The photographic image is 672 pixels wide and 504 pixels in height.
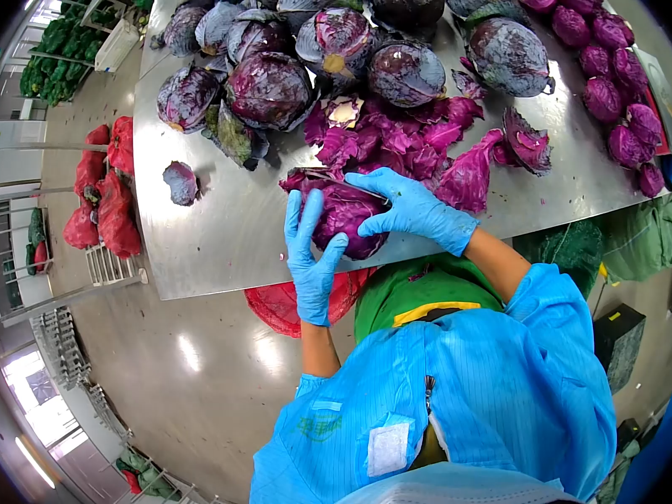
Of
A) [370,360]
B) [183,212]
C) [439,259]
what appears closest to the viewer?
[370,360]

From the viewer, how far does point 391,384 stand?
212 millimetres

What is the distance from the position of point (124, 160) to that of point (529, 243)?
2.124 metres

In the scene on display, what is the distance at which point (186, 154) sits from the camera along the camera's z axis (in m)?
0.525

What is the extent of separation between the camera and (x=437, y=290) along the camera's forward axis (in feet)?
1.340

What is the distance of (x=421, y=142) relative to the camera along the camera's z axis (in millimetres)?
391

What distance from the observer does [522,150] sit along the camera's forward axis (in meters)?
0.352

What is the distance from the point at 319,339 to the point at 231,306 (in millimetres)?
1328

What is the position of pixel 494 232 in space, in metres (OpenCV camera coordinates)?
(0.288, -0.034, 0.405)

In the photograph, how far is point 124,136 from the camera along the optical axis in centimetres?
91.1

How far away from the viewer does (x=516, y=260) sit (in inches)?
11.14

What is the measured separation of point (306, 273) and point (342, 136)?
0.243 m

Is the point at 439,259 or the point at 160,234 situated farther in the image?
the point at 160,234

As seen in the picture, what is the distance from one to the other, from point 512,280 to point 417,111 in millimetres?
309

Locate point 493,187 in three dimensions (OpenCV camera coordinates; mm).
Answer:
(282, -113, 390)

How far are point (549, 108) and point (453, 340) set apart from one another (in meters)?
0.509

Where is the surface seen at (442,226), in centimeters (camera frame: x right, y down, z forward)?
(13.4, -3.2, 30.3)

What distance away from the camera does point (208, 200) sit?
532mm

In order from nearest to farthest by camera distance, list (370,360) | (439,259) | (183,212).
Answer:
(370,360) < (439,259) < (183,212)

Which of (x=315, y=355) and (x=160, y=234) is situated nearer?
(x=315, y=355)

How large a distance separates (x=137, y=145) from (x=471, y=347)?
0.918 metres

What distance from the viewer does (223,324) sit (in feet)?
5.274

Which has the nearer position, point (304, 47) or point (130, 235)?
point (304, 47)
